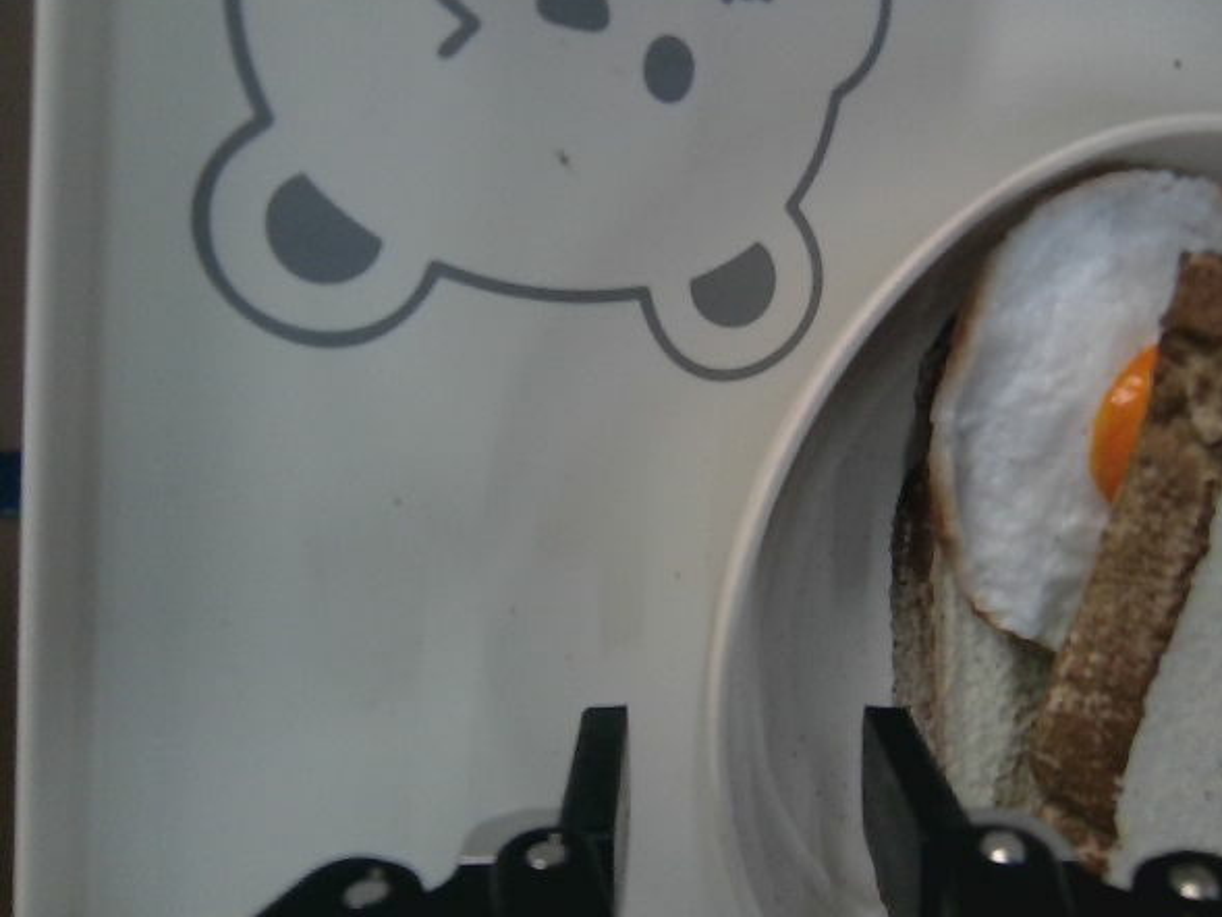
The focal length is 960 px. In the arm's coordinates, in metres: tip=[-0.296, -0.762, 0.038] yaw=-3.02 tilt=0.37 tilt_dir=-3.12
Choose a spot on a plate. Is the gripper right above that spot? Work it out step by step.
Plate: at (799, 656)
Where the gripper would land: (678, 697)
Error right in the image: about 0.026 m
Error up in the image: about 0.005 m
Image right, in the arm's axes = (cos(yaw), sin(yaw)) = (cos(-3.02), sin(-3.02)) = (-0.993, -0.121)
Image up, in the arm's axes = (-sin(yaw), cos(yaw)) = (0.121, -0.993)
Move = error right * image right + error up * image up = 0.026 * (-0.993, -0.121) + 0.005 * (0.121, -0.993) = (-0.025, -0.008) m
Target = tip + move = (-0.296, -0.762) + (-0.025, -0.008) = (-0.321, -0.770) m
Distance to move = sqrt((-0.025)^2 + (-0.008)^2) = 0.026 m
Lined up (within 0.02 m)? 0.026 >= 0.02, so no
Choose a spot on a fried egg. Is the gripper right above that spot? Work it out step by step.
Fried egg: at (1040, 403)
Where the gripper would land: (678, 697)
Error right in the image: about 0.057 m
Error up in the image: about 0.059 m
Image right, in the arm's axes = (cos(yaw), sin(yaw)) = (cos(-3.02), sin(-3.02)) = (-0.993, -0.121)
Image up, in the arm's axes = (-sin(yaw), cos(yaw)) = (0.121, -0.993)
Move = error right * image right + error up * image up = 0.057 * (-0.993, -0.121) + 0.059 * (0.121, -0.993) = (-0.049, -0.065) m
Target = tip + move = (-0.296, -0.762) + (-0.049, -0.065) = (-0.345, -0.827) m
Distance to move = sqrt((-0.049)^2 + (-0.065)^2) = 0.081 m
Lined up (within 0.02 m)? 0.081 >= 0.02, so no
